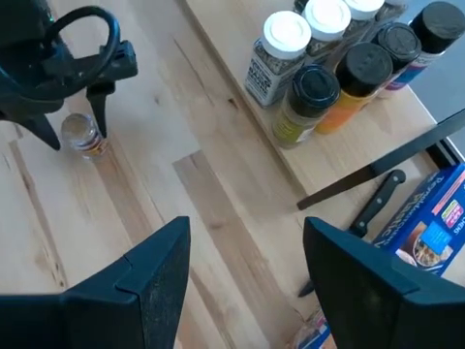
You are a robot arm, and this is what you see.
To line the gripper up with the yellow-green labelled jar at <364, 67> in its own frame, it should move 119 millimeters right and 48 millimeters up.
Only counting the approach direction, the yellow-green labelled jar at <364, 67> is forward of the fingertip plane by 199 millimeters.
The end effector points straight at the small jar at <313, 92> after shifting 72 millimeters right and 27 millimeters up.
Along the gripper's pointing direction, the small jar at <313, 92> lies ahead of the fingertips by 188 millimeters.
